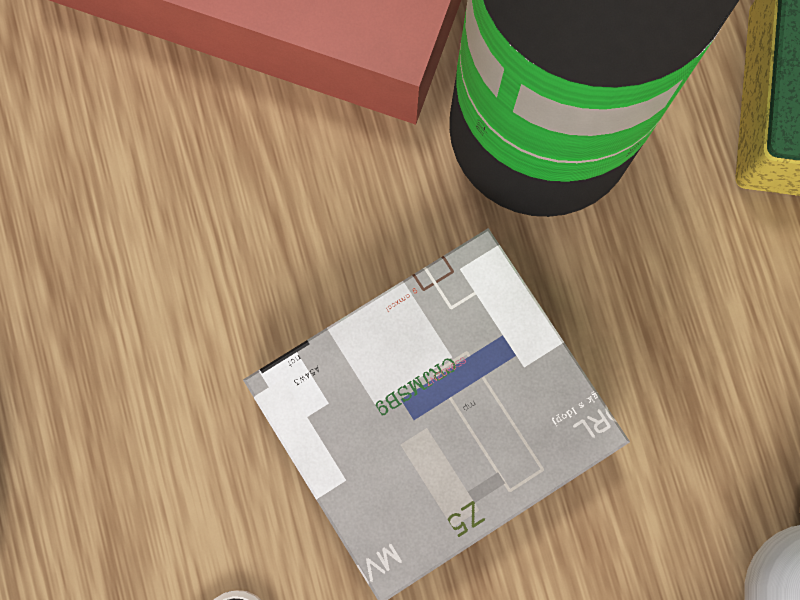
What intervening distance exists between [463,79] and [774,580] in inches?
6.36

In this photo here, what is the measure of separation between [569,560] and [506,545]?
19 mm

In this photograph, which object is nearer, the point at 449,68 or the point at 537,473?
the point at 537,473

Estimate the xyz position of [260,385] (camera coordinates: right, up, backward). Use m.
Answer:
(-0.040, -0.024, -0.352)

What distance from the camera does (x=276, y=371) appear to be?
13.88 inches

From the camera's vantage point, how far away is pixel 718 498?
37.6 centimetres

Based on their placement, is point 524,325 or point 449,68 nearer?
point 524,325

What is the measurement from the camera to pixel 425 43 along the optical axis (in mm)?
366

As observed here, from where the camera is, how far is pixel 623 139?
32.2cm

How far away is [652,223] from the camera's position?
39.2 centimetres

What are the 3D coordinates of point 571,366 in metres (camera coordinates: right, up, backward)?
(0.049, -0.019, -0.354)

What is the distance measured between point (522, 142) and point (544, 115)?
0.082 feet

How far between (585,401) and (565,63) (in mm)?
116

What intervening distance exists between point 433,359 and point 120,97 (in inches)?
5.33

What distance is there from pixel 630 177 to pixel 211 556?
0.17 metres

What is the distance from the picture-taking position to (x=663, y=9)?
24.7cm

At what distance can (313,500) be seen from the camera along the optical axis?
37.4 cm

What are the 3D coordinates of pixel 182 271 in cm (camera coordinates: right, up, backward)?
(-6.8, 0.9, -38.7)

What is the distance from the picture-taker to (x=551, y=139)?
319 millimetres

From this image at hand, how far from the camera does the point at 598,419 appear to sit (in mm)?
351
